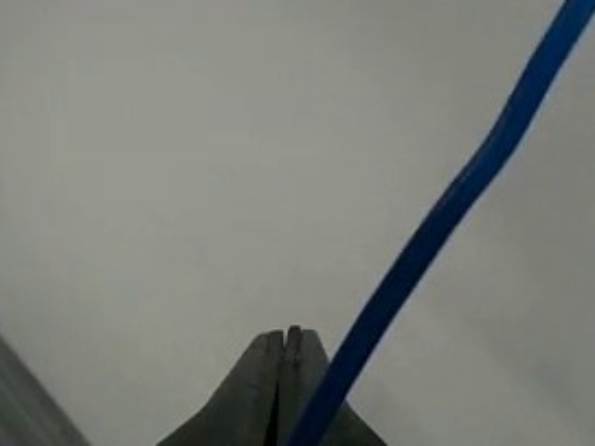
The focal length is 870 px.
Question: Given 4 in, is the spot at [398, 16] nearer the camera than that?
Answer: no

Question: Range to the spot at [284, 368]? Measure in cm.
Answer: approximately 12.3 cm

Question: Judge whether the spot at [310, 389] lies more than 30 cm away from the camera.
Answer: no

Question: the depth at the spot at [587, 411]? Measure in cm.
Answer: approximately 21.1 cm

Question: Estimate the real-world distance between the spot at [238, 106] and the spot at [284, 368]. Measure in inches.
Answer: approximately 6.6 in

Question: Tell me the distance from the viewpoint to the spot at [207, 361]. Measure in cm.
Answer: approximately 27.4 cm

